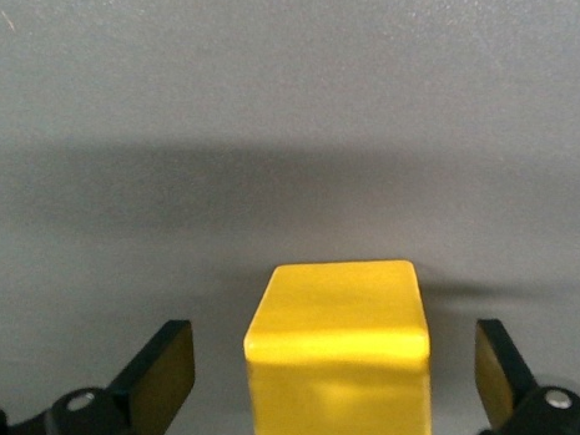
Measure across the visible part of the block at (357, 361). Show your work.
Real size: about 4.8 cm
Opposite edges: (246, 363), (429, 361)
Size in pixels = sqrt((429 - 246)^2 + (363 - 361)^2) = 183 px
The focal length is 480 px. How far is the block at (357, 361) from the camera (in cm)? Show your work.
Distance from the camera = focal length * real size / size in pixels = 480 * 4.8 / 183 = 12.6 cm
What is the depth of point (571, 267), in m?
0.175
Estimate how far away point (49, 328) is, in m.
0.178
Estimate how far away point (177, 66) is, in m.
0.159
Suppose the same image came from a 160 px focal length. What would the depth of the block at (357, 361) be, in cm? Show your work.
Distance from the camera = focal length * real size / size in pixels = 160 * 4.8 / 183 = 4.2 cm
